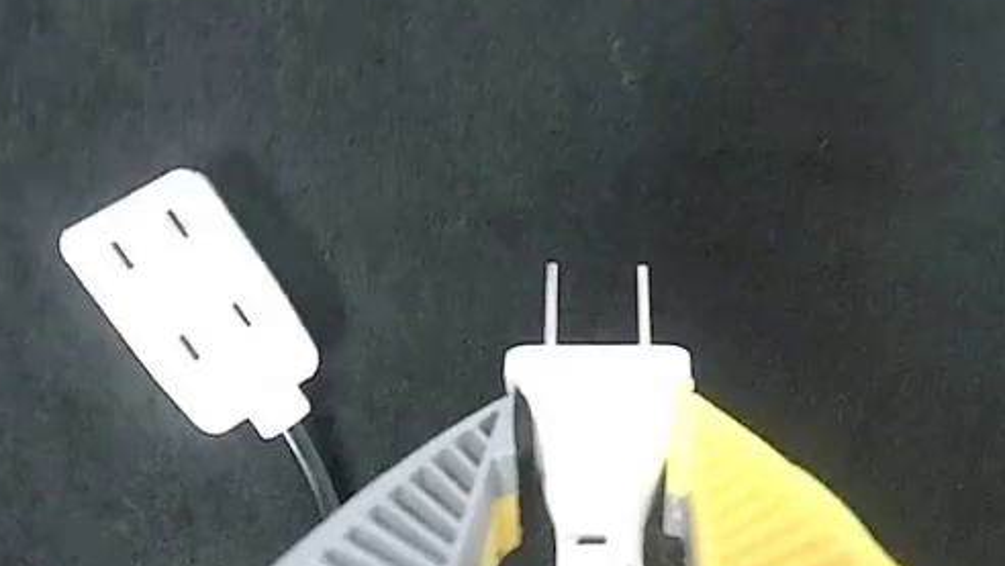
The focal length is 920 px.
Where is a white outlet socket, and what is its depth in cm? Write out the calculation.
Position in the image: (188, 325)
Endpoints: (122, 198), (280, 431)
Apparent size = sqrt((280 - 122)^2 + (431 - 198)^2) = 282 px
Real size: about 5.8 cm
Depth = focal length * real size / apparent size = 920 * 5.8 / 282 = 18.9 cm
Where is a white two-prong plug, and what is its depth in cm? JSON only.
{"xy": [595, 379], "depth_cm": 12.8}
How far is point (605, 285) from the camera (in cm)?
23.5
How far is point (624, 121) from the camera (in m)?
0.234
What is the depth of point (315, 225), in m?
0.213
